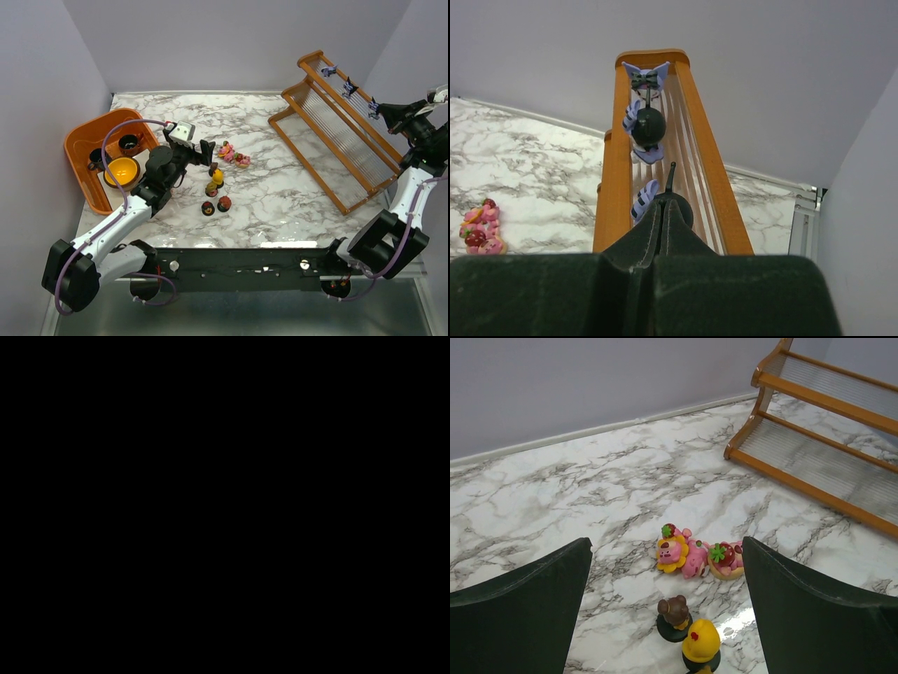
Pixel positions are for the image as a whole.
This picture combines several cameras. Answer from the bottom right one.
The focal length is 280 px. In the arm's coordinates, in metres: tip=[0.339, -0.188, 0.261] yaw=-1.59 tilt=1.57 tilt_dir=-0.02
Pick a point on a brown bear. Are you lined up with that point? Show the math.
Brown bear: at (675, 612)
Going straight down, the gripper lands at: (658, 651)
Error right in the picture ≈ 0.017 m
Error up in the picture ≈ 0.029 m
Picture right, in the arm's axes = (cos(yaw), sin(yaw)) = (cos(-1.59), sin(-1.59)) = (-0.019, -1.000)
Picture up, in the arm's axes = (-sin(yaw), cos(yaw)) = (1.000, -0.019)
Move = error right · picture right + error up · picture up = 0.017 · (-0.019, -1.000) + 0.029 · (1.000, -0.019) = (0.029, -0.018) m
New position = tip + move = (0.339, -0.188) + (0.029, -0.018) = (0.368, -0.206) m
Distance to move = √(0.029² + (-0.018)²) = 0.034 m
Lined up (within 0.02 m)? 0.034 ≥ 0.02, so no
